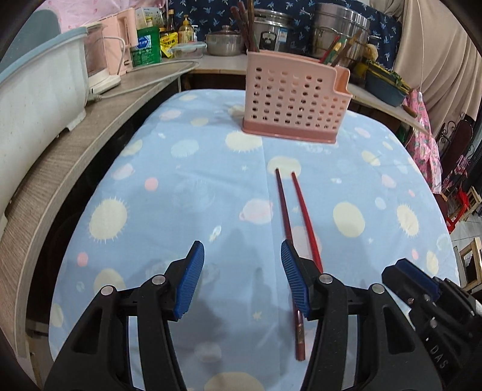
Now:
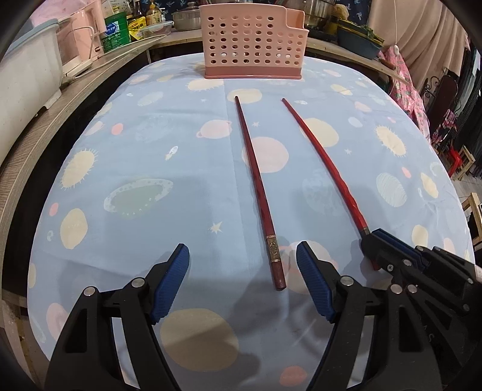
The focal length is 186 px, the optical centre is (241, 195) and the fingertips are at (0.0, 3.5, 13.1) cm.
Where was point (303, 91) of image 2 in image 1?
[338, 163]
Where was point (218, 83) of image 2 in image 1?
[257, 144]
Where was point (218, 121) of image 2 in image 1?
[261, 201]
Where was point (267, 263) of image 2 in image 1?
[293, 343]
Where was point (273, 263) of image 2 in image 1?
[299, 344]
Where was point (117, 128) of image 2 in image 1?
[151, 183]
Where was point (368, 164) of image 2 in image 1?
[385, 252]
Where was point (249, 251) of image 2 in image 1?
[281, 334]
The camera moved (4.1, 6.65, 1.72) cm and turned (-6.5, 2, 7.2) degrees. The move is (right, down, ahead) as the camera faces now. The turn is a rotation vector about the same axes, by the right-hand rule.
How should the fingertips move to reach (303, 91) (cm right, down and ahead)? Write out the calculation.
Match in image 1: (338, 163)
Lens distortion: too large to triangulate
Depth: about 26.0 cm
Right of the camera: about 10.2 cm
Down from the camera: about -17.2 cm
Offset = (right, down, depth) - fingertips = (10.2, -17.2, 26.0) - (0.0, 3.5, 13.1) = (10.2, -20.7, 12.9) cm
Between the fingers? no
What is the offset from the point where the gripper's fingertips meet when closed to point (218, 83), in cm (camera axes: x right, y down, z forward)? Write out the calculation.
Match in image 1: (257, 144)
Lens distortion: too large to triangulate
Depth: about 26.5 cm
Right of the camera: about -3.9 cm
Down from the camera: about -18.4 cm
Offset = (right, down, depth) - fingertips = (-3.9, -18.4, 26.5) - (0.0, 3.5, 13.1) = (-3.9, -21.9, 13.4) cm
Between the fingers? no
